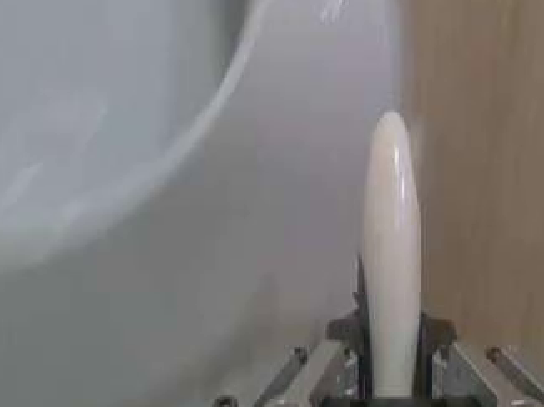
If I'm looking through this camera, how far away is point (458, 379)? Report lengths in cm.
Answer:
14.4 cm
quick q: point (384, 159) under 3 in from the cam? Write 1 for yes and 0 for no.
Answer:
0
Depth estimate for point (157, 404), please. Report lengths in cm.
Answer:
25.8 cm
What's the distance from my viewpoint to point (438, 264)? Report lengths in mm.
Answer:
546 mm
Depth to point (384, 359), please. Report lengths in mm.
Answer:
160 mm
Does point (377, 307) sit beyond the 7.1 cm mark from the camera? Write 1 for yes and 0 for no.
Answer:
1
